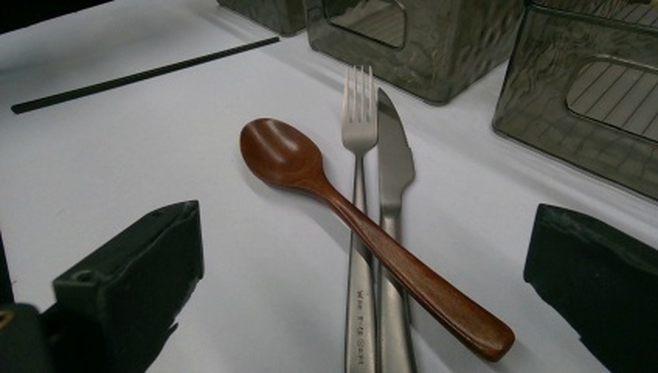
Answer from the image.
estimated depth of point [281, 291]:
0.156 m.
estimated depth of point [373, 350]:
0.132 m.
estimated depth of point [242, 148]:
0.206 m.
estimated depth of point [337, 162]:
0.208 m.
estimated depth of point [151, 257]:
0.069 m.
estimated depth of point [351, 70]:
0.276 m.
